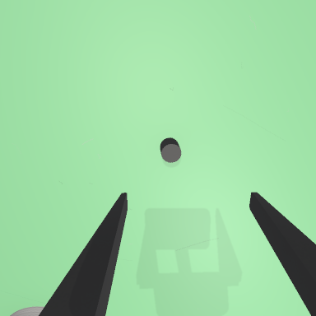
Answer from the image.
Operator: What distance is point x=266, y=193 from the camera at?
Robot: 0.297 m from the camera.
Operator: Point x=32, y=210 and the cap at x=170, y=150: which is further from the camera?
Robot: Point x=32, y=210 sits farther back.
Operator: How far from the camera would you say point x=137, y=103 is?
Robot: It's about 0.249 m away.
